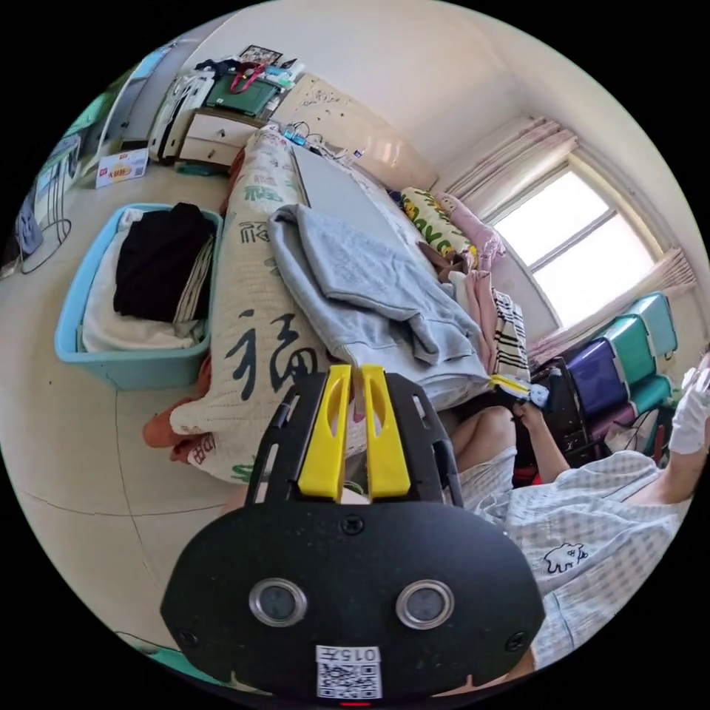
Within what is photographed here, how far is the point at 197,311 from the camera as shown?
405 mm

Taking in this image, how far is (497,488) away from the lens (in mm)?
415

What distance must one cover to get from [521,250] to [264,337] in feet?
8.644

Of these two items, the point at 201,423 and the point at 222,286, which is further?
the point at 222,286

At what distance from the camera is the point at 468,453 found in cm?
52.6

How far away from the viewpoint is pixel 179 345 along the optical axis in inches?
12.66

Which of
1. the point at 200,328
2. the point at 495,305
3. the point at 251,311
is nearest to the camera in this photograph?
the point at 251,311

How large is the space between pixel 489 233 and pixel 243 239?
6.124ft

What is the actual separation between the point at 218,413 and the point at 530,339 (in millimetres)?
2168

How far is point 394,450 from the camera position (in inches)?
2.83

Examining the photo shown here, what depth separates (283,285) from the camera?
0.855ft

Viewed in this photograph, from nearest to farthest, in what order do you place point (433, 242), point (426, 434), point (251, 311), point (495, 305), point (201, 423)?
point (426, 434) < point (201, 423) < point (251, 311) < point (495, 305) < point (433, 242)

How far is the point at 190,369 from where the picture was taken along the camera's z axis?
37.8 cm

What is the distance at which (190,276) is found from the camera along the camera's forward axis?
398 millimetres

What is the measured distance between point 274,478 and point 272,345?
0.610 feet

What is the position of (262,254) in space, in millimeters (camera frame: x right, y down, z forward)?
(-147, -166, 276)

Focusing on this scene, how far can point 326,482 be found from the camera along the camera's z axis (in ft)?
0.202

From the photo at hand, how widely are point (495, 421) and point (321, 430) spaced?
0.635m

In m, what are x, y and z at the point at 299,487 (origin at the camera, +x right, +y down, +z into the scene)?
(-0.019, 0.042, 0.060)

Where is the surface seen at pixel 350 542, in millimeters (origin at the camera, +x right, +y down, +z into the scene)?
(-2, 46, 41)

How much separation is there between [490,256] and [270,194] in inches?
73.30

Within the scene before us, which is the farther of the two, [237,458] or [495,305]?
[495,305]

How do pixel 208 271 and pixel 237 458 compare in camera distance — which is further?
pixel 208 271
